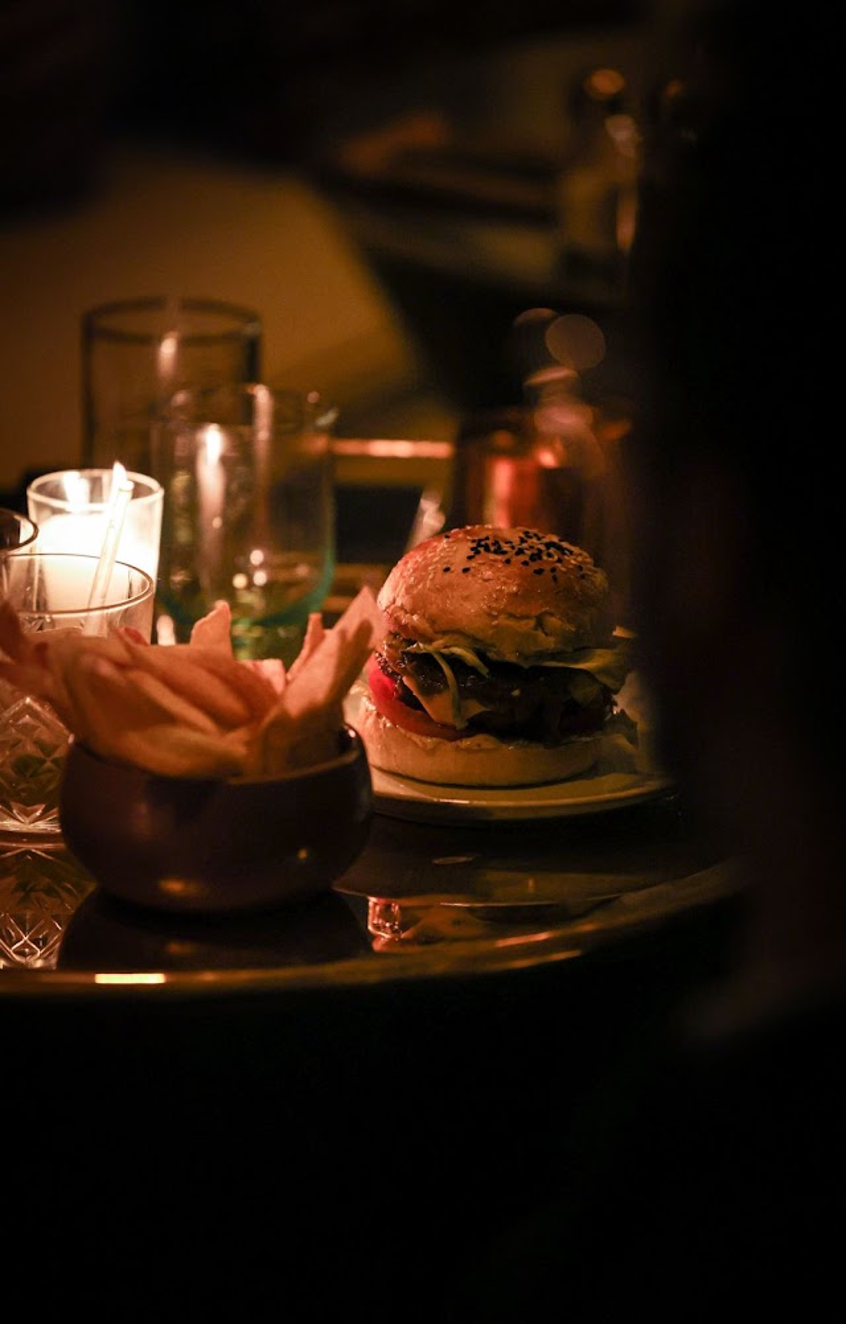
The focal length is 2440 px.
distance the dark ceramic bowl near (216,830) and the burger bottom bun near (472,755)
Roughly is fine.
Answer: 0.18 metres.
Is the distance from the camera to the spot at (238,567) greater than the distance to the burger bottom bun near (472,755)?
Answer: Yes.
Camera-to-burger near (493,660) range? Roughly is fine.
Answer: 1.15 metres.
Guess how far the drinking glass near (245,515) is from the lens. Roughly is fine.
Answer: 1.36 metres.
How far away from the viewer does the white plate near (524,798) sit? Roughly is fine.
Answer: 1.12 metres.
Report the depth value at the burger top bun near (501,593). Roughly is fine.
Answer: 1.15 metres.
